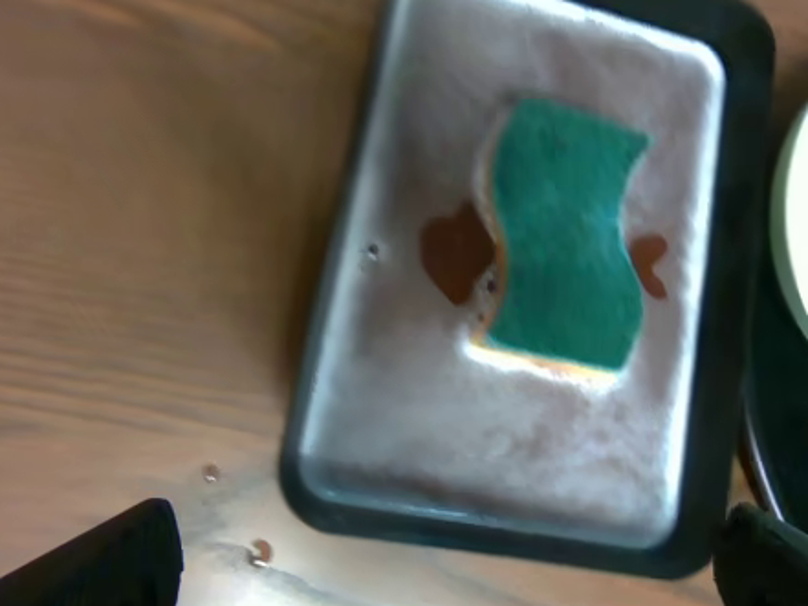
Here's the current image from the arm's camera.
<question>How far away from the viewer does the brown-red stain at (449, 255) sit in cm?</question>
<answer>Maybe 27.1 cm.</answer>
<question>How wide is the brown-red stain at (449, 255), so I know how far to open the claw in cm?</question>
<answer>About 3.4 cm.</answer>
